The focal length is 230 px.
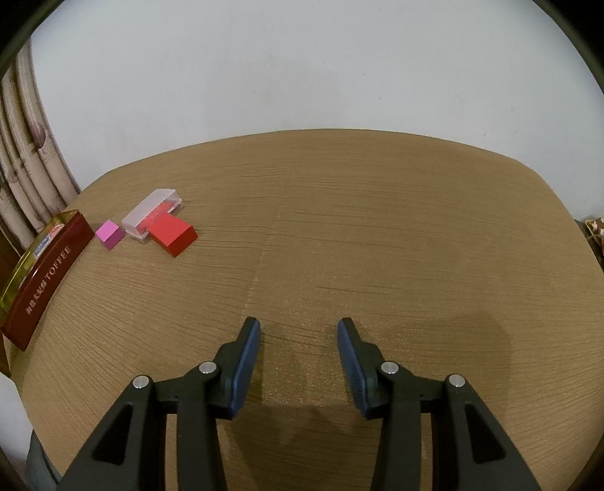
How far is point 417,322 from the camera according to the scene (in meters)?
0.128

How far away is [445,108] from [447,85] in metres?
0.048

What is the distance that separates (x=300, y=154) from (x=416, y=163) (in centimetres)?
16.2

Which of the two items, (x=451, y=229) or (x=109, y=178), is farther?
(x=109, y=178)

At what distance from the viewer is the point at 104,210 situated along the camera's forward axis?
0.317 meters

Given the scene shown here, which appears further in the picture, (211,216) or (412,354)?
(211,216)

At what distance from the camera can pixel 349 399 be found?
10.3 centimetres

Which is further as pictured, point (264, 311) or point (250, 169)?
point (250, 169)

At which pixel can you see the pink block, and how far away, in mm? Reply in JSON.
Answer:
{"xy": [110, 234], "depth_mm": 214}

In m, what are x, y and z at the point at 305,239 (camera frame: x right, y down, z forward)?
(0.008, -0.015, 0.187)

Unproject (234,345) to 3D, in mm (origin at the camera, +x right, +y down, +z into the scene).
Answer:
(-27, 37, 92)

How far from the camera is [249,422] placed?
0.320 feet

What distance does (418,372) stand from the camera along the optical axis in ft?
0.350

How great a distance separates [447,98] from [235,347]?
0.475 meters

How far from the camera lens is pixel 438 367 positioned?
106mm

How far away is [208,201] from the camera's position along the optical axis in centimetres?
25.1

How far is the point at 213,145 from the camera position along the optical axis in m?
0.407

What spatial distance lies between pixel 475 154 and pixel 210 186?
0.436 meters
